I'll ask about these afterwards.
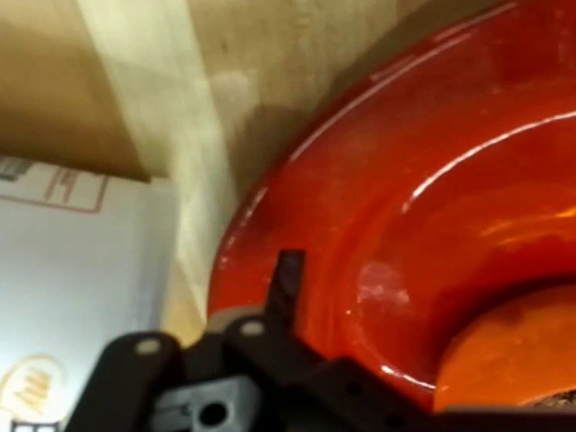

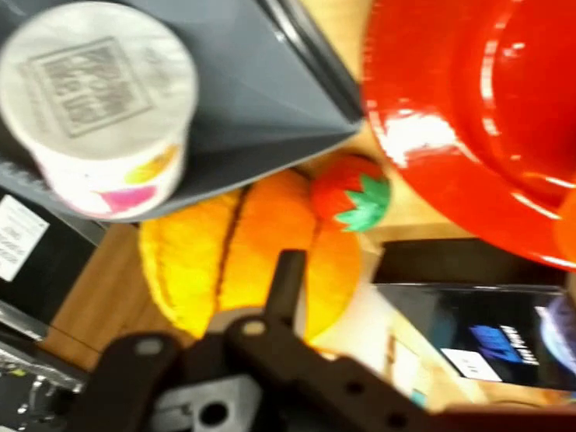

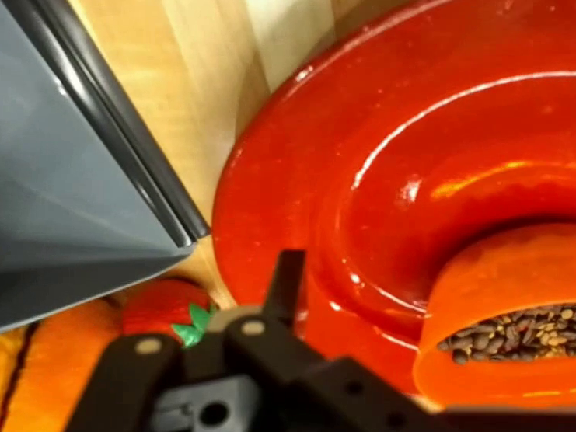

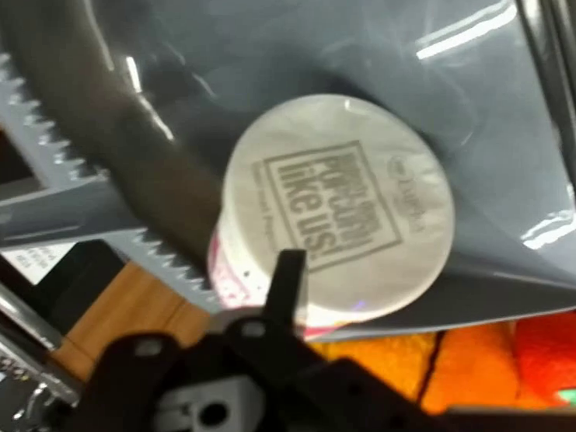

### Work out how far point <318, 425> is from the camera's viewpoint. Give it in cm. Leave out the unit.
8.9

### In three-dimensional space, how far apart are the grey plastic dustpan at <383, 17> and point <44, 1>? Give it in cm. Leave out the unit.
11.9

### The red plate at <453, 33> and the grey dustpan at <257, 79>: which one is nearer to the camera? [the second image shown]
red plate

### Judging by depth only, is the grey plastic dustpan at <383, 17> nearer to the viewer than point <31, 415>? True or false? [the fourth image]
true

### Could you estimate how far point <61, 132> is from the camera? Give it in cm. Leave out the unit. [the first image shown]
17.6

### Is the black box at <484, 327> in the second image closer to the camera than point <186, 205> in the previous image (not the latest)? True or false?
false

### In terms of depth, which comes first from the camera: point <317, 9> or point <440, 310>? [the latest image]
point <317, 9>

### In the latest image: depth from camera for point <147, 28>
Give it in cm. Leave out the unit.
24.7

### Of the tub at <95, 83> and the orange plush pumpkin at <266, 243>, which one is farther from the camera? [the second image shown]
orange plush pumpkin

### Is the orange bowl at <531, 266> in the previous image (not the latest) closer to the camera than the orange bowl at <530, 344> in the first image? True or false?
false

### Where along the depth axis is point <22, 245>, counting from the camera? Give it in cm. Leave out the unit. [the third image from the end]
217.0

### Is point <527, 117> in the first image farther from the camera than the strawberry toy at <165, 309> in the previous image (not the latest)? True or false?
false

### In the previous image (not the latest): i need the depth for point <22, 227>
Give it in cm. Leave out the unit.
26.3

